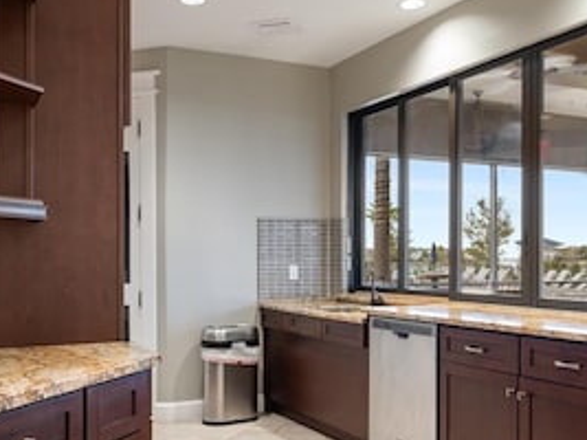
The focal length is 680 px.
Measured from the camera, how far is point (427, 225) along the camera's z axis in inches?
191

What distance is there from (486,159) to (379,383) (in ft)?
5.02

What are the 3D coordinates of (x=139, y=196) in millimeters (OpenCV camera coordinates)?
(-1151, -173, 5011)

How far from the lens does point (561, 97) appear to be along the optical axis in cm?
372

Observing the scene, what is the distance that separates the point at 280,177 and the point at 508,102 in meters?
1.97

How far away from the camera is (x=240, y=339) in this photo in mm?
4944

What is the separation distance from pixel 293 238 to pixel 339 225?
0.39m

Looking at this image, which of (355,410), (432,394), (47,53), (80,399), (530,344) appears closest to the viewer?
(80,399)

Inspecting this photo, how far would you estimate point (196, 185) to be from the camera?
5070mm

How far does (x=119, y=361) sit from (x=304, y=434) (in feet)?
9.55

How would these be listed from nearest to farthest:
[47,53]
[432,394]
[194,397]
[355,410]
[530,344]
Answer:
[47,53] → [530,344] → [432,394] → [355,410] → [194,397]

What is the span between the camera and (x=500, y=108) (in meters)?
4.14

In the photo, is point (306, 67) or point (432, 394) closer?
point (432, 394)

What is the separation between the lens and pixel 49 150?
2.32 metres

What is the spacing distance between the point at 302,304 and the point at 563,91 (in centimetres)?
228

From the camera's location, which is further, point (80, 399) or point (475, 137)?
point (475, 137)

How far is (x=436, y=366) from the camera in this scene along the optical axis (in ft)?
11.5

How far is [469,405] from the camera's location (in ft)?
10.9

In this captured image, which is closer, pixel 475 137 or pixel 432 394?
pixel 432 394

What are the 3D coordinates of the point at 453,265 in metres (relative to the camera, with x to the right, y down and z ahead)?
(1.04, 0.29, 4.46)

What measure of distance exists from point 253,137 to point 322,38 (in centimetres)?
94

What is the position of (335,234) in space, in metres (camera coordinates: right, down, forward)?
(0.33, 0.11, 5.54)

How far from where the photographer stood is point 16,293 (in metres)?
2.29
